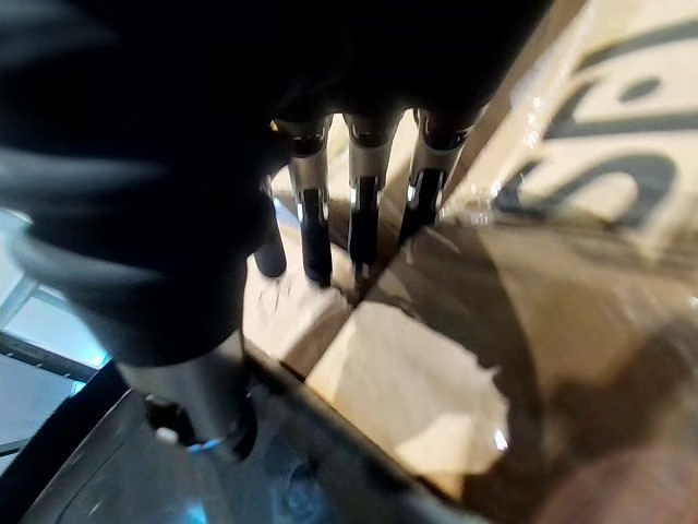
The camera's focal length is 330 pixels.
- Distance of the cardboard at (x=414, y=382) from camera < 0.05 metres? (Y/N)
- N
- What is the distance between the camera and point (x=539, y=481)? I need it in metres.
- 0.07 metres
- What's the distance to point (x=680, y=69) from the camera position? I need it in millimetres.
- 104 millimetres
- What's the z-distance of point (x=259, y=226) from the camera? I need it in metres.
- 0.06 metres
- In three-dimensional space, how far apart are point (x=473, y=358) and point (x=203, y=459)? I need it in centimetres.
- 10 centimetres
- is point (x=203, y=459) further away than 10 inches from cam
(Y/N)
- N
